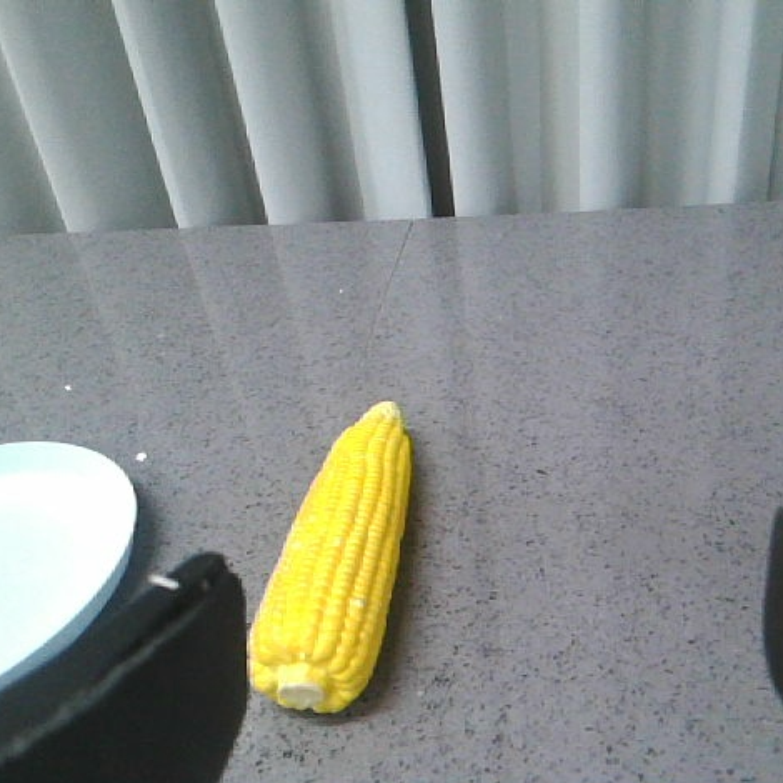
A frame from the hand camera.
From the wrist camera's view, if the gripper slides right, is it moving away from or toward the corn? Away from.
Cutting the print down the middle and keeping only the left piece, would you still have most of the plate at [50, 503]? Yes.
